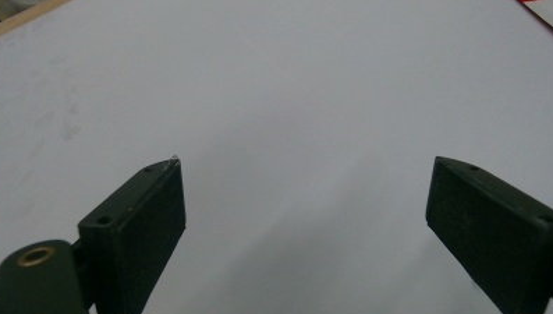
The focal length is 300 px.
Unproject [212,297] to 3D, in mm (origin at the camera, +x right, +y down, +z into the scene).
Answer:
(-28, 62, 132)

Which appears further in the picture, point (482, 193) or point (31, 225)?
point (31, 225)

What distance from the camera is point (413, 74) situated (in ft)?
0.606

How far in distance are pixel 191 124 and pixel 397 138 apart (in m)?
0.121

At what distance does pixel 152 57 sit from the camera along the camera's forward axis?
0.763 feet

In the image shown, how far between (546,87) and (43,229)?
28.6 cm

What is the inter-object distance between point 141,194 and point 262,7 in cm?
21.8

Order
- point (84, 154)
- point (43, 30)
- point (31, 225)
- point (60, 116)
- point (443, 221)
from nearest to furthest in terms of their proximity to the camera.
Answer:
point (443, 221), point (31, 225), point (84, 154), point (60, 116), point (43, 30)

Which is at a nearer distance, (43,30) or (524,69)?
(524,69)

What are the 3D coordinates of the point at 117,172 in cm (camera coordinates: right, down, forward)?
(-9.3, 0.9, 17.7)

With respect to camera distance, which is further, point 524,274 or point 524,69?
point 524,69

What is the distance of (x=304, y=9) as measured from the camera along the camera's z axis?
238 mm

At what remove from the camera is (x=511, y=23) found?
196 millimetres

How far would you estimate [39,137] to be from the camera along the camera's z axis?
202 millimetres

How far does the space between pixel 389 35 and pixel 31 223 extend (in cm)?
24.9

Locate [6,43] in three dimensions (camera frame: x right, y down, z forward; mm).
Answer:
(-249, -104, 275)

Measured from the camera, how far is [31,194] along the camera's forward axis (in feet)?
0.580

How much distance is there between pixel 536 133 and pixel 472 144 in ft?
0.103

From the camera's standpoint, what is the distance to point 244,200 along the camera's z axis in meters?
0.155

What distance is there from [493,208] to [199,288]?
0.116 metres

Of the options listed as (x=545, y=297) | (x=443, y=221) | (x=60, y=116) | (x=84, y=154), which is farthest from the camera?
(x=60, y=116)

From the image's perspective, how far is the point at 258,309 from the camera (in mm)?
127

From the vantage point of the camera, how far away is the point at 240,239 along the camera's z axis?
14.4 centimetres
